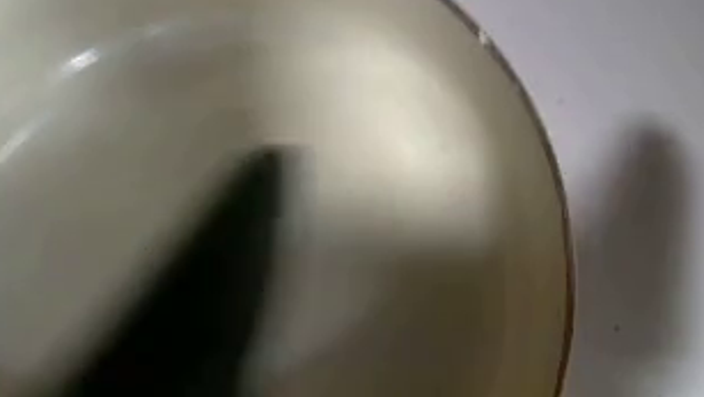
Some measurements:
Seen from the camera, pixel <478, 5> lies at a depth of 6 inches.
Seen from the camera, pixel <523, 338> lies at a depth of 5 inches.
Seen from the camera, pixel <613, 310> lies at a depth of 5 inches.
Seen from the camera, pixel <590, 118> lies at a depth of 6 inches.
Seen from the camera, pixel <436, 200> lies at a depth of 6 inches.
Seen from the camera, pixel <691, 129> lies at a depth of 6 inches.
